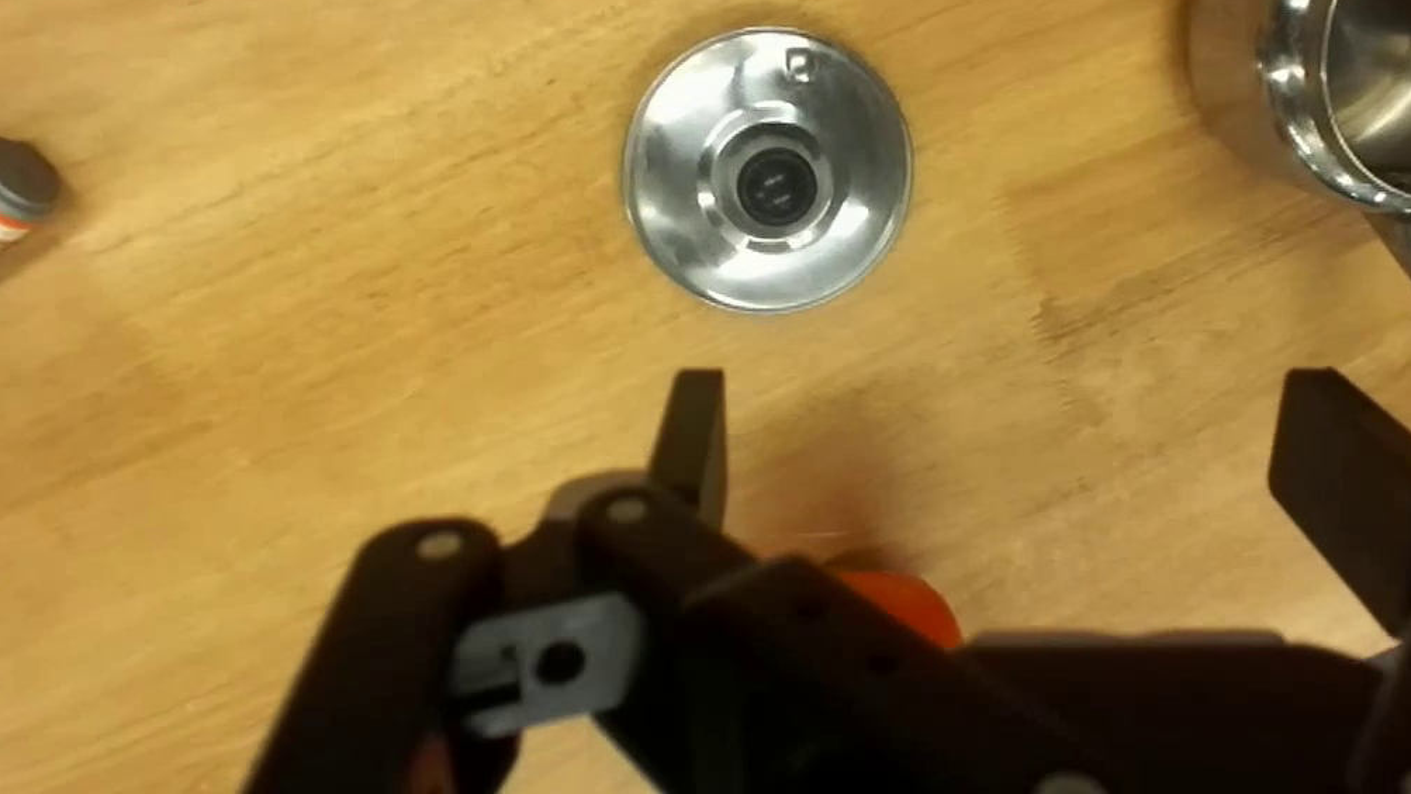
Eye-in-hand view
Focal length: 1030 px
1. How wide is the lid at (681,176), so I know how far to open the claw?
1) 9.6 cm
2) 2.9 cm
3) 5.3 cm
1) 9.6 cm
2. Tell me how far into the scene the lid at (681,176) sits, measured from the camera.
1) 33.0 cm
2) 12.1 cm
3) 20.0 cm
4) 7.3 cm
1) 33.0 cm
